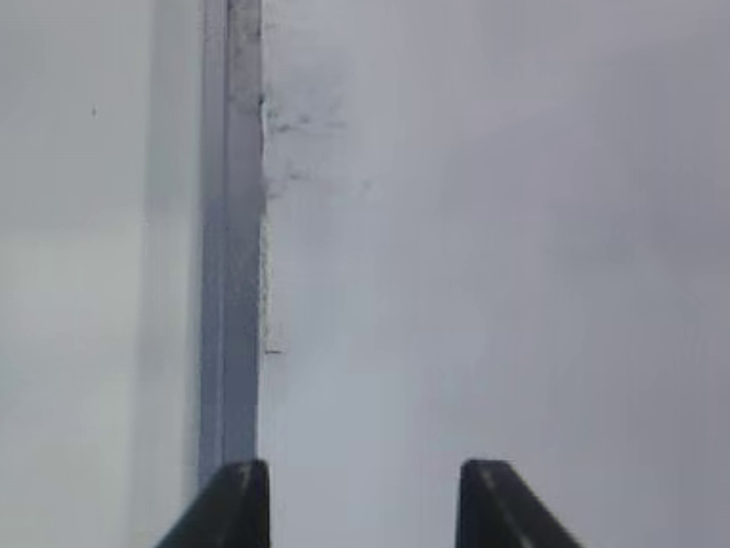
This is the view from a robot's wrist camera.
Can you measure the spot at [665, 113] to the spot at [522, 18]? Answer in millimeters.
They're about 59 mm apart.
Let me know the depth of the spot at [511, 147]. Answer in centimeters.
About 30.8 cm from the camera.
